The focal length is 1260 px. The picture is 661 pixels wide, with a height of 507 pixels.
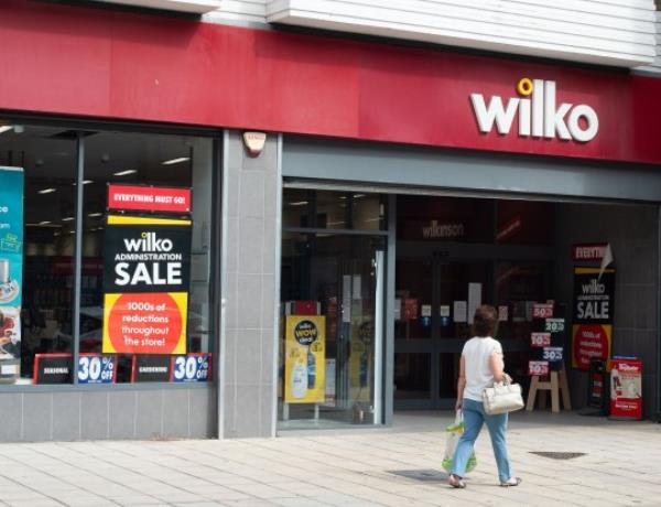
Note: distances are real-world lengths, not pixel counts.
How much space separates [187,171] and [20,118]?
82.3 inches

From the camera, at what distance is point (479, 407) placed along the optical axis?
11.3 m

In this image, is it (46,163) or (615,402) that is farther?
(615,402)

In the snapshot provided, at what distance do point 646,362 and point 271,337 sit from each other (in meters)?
6.10

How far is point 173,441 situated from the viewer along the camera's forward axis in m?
14.2

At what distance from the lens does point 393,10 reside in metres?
15.1

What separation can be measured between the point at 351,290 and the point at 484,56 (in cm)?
345

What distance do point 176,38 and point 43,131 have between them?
71.3 inches

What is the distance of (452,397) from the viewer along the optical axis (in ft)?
63.4

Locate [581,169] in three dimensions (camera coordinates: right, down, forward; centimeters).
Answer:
(342, -115, 1723)

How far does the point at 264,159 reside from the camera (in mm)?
14859

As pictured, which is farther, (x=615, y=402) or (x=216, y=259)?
(x=615, y=402)

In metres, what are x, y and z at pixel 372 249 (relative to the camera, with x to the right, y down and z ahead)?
(0.55, -0.05, 16.31)

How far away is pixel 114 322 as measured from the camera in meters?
14.3

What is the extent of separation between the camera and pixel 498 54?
1636 centimetres

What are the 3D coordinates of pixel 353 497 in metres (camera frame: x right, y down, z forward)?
(0.19, 2.06, 10.66)

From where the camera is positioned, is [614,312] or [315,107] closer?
[315,107]

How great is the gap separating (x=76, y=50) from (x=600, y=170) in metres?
7.59

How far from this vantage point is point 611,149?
17.2m

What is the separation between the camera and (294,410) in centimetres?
1562

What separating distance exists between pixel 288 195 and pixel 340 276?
1.30 metres
